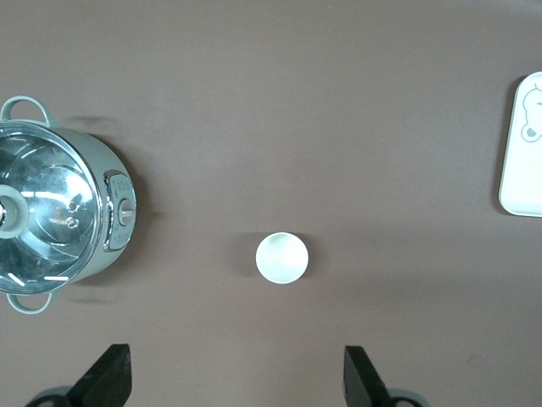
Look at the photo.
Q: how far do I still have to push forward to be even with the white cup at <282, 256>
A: Approximately 37.5 cm.
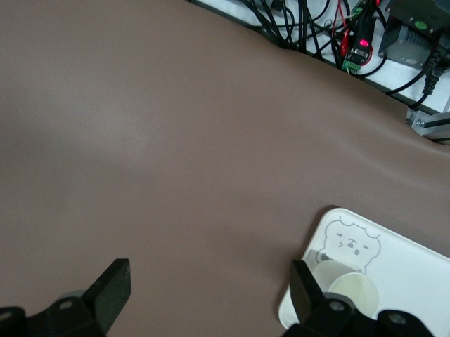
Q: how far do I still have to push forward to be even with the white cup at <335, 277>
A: Approximately 20.8 cm.
